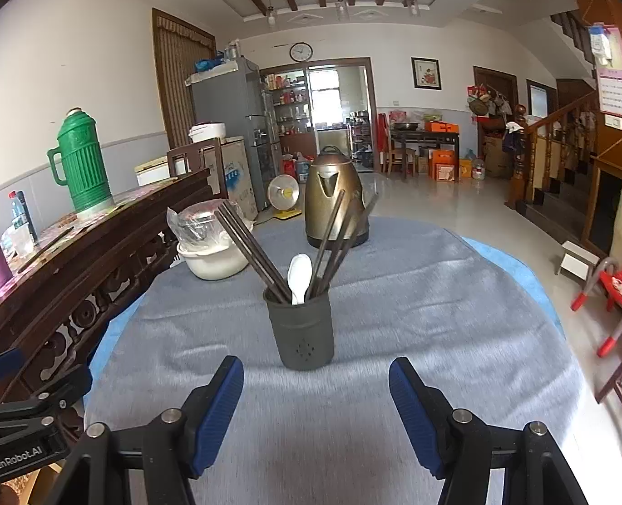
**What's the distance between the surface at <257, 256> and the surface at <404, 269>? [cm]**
31.3 cm.

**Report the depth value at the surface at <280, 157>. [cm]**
397.4 cm.

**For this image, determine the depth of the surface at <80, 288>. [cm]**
41.4 cm.

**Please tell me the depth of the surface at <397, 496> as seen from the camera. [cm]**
17.5 cm.

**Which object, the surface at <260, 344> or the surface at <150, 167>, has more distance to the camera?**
The surface at <150, 167>.

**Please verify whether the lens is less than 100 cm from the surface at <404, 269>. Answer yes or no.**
Yes.

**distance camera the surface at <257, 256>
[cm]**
35.2 cm.

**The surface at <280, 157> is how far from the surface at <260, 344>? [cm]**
392.3 cm.

